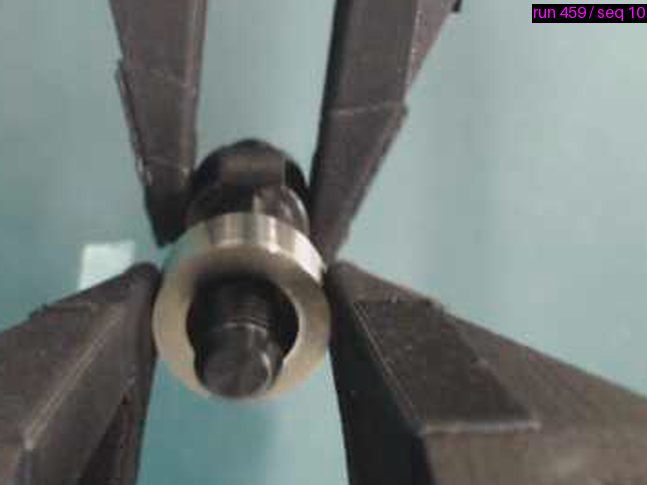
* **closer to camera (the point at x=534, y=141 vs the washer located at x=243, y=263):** the washer located at x=243, y=263
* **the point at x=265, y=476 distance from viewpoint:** 264 mm
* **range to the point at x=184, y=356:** 163 mm
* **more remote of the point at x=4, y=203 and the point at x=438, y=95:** the point at x=438, y=95
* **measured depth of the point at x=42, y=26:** 325 mm
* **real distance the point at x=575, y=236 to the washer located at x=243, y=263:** 191 mm
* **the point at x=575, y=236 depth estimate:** 332 mm
